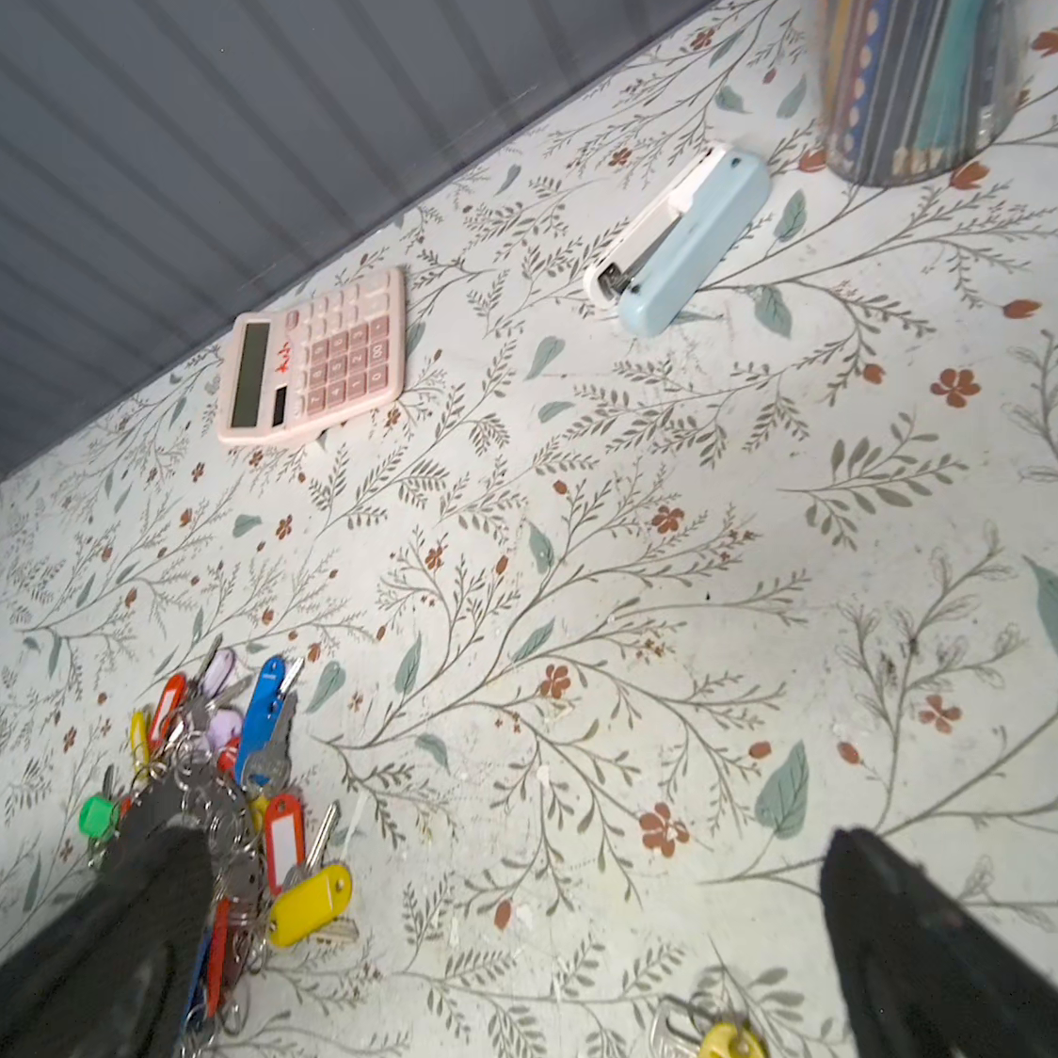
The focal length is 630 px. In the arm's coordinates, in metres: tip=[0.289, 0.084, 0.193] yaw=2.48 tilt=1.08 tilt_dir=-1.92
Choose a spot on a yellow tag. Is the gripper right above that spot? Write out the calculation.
Yellow tag: pixel (729, 1038)
Going straight down, the gripper lands at: (758, 876)
Gap right in the picture: about -0.018 m
Gap up in the picture: about -0.045 m
Picture right, in the arm's axes = (cos(yaw), sin(yaw)) = (cos(2.48), sin(2.48)) = (-0.789, 0.614)
Picture up, in the arm's axes = (-sin(yaw), cos(yaw)) = (-0.614, -0.789)
Move = gap right * picture right + gap up * picture up = -0.018 * (-0.789, 0.614) + (-0.045) * (-0.614, -0.789) = (0.042, 0.024) m
Goal = tip + move = (0.289, 0.084) + (0.042, 0.024) = (0.331, 0.108) m
Length of the move = sqrt(0.042^2 + 0.024^2) = 0.048 m
Lined up (within 0.02 m)? 0.048 >= 0.02, so no
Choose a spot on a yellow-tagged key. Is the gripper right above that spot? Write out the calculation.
Yellow-tagged key: pixel (314, 901)
Going straight down, the gripper lands at: (758, 876)
Gap right in the picture: about -0.211 m
Gap up in the picture: about -0.006 m
Picture right, in the arm's axes = (cos(yaw), sin(yaw)) = (cos(2.48), sin(2.48)) = (-0.789, 0.614)
Picture up, in the arm's axes = (-sin(yaw), cos(yaw)) = (-0.614, -0.789)
Move = gap right * picture right + gap up * picture up = -0.211 * (-0.789, 0.614) + (-0.006) * (-0.614, -0.789) = (0.170, -0.125) m
Goal = tip + move = (0.289, 0.084) + (0.170, -0.125) = (0.459, -0.041) m
Length of the move = sqrt(0.170^2 + (-0.125)^2) = 0.211 m
Lined up (within 0.02 m)? 0.211 >= 0.02, so no
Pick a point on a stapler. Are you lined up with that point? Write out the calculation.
Stapler: pixel (647, 277)
Going straight down, the gripper lands at: (758, 876)
Gap right in the picture: about 0.002 m
Gap up in the picture: about 0.255 m
Picture right, in the arm's axes = (cos(yaw), sin(yaw)) = (cos(2.48), sin(2.48)) = (-0.789, 0.614)
Picture up, in the arm's axes = (-sin(yaw), cos(yaw)) = (-0.614, -0.789)
Move = gap right * picture right + gap up * picture up = 0.002 * (-0.789, 0.614) + 0.255 * (-0.614, -0.789) = (-0.158, -0.200) m
Goal = tip + move = (0.289, 0.084) + (-0.158, -0.200) = (0.131, -0.116) m
Length of the move = sqrt((-0.158)^2 + (-0.200)^2) = 0.255 m
Lined up (within 0.02 m)? 0.255 >= 0.02, so no
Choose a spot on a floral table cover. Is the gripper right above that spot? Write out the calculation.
Floral table cover: pixel (967, 552)
Going straight down, the gripper lands at: (758, 876)
Gap right in the picture: about 0.096 m
Gap up in the picture: about 0.098 m
Picture right, in the arm's axes = (cos(yaw), sin(yaw)) = (cos(2.48), sin(2.48)) = (-0.789, 0.614)
Picture up, in the arm's axes = (-sin(yaw), cos(yaw)) = (-0.614, -0.789)
Move = gap right * picture right + gap up * picture up = 0.096 * (-0.789, 0.614) + 0.098 * (-0.614, -0.789) = (-0.136, -0.018) m
Goal = tip + move = (0.289, 0.084) + (-0.136, -0.018) = (0.153, 0.066) m
Length of the move = sqrt((-0.136)^2 + (-0.018)^2) = 0.137 m
Lined up (within 0.02 m)? 0.137 >= 0.02, so no
